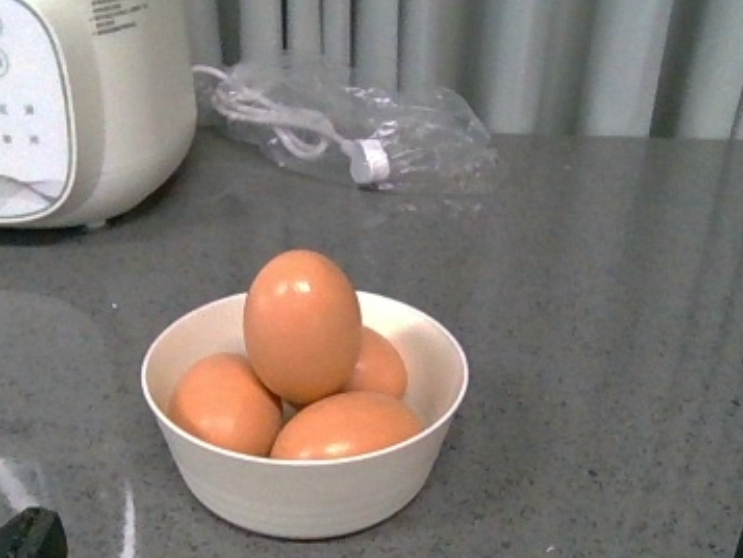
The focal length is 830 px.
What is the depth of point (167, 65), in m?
0.517
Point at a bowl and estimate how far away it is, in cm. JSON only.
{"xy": [296, 500], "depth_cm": 26.9}
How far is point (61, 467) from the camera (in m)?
0.327
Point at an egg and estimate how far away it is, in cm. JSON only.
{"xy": [300, 309], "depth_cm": 28.1}
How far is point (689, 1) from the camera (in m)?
0.666
